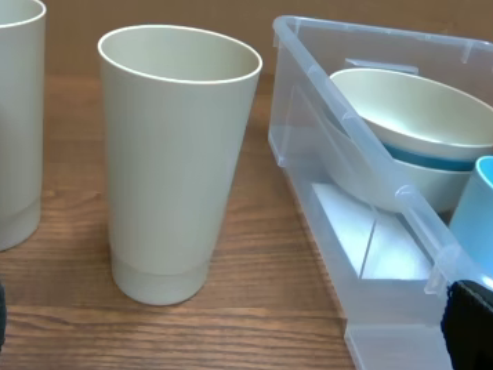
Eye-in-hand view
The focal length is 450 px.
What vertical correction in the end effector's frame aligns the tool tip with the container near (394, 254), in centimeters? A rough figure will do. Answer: In the gripper's frame, the vertical correction needed to align with the container near (394, 254) is 10 cm down.
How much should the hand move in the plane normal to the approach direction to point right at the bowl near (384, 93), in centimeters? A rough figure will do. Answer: The sideways and vertical offset from the gripper's axis to the bowl near (384, 93) is 17 cm to the right and 10 cm down.
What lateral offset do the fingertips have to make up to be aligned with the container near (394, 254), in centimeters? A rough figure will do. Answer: For the container near (394, 254): 9 cm to the right.
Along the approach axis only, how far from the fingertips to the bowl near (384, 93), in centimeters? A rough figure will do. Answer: The bowl near (384, 93) is 39 cm ahead.
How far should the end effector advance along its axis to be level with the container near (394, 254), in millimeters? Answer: 125 mm more.
